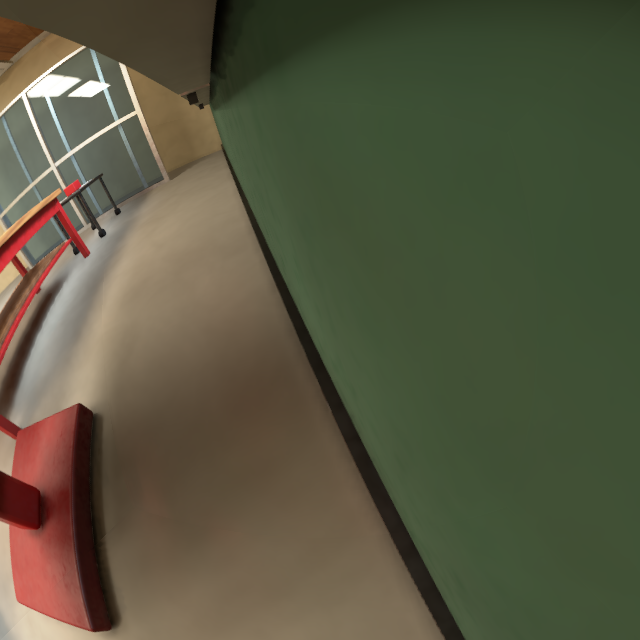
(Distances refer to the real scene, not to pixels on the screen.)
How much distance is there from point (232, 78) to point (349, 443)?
0.745m

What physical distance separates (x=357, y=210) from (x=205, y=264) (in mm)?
1451

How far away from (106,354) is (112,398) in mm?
310

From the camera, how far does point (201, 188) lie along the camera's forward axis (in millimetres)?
2502

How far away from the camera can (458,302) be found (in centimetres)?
8.0

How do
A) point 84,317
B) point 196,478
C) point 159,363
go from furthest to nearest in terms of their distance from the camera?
1. point 84,317
2. point 159,363
3. point 196,478

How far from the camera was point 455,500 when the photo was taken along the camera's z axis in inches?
5.32

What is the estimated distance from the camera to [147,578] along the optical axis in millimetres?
439

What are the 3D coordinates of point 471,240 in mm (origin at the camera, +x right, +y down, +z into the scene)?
(39, -21, 63)

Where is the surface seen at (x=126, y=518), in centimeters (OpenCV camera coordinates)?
(-62.2, 63.8, 57.2)

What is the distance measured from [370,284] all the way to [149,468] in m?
0.941

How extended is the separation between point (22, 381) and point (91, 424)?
1198 millimetres

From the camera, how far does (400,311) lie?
0.128 meters

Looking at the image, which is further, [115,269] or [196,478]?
[115,269]

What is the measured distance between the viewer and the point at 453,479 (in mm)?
130

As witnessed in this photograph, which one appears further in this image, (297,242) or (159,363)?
(159,363)

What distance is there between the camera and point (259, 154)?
35.5cm

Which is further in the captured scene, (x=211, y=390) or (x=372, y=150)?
(x=211, y=390)

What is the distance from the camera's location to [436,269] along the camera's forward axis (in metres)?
0.085

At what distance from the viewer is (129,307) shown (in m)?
1.305

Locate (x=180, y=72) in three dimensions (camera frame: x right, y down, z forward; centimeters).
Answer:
(-28.8, -51.2, 35.7)

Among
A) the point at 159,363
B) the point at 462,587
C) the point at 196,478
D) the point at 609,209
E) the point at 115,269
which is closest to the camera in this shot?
the point at 609,209

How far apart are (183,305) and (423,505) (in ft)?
4.132
